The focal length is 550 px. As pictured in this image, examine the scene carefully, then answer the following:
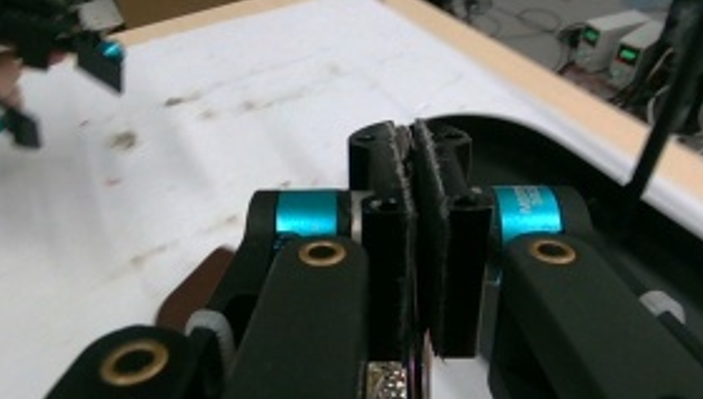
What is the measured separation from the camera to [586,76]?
1722 mm

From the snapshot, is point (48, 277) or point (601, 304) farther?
point (48, 277)

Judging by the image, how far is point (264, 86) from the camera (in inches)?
20.73

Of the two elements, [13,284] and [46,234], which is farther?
[46,234]

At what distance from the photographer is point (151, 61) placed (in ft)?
1.867

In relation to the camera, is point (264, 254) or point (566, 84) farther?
point (566, 84)

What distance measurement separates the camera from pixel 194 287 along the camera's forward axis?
31.3 centimetres

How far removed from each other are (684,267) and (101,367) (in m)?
0.363

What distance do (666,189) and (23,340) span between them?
45.9 cm

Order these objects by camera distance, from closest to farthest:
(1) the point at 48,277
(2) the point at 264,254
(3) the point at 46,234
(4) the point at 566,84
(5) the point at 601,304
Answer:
1. (5) the point at 601,304
2. (2) the point at 264,254
3. (1) the point at 48,277
4. (3) the point at 46,234
5. (4) the point at 566,84

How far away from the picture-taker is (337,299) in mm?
65

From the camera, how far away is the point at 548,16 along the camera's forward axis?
80.94 inches

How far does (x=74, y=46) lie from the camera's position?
1.152 feet

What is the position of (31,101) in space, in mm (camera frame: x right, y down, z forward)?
(-303, -93, 520)

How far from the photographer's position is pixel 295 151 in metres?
0.448

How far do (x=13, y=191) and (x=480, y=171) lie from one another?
36.1 centimetres

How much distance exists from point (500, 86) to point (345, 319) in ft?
1.607

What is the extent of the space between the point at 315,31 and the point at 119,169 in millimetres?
279

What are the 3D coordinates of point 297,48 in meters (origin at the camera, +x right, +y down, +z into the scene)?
(-0.057, -0.160, 0.579)

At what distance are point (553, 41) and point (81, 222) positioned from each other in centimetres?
184.7

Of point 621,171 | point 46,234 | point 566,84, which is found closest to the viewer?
point 46,234

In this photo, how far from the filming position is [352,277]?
0.070m

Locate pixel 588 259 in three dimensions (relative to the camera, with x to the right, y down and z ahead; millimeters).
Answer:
(32, 8, 72)
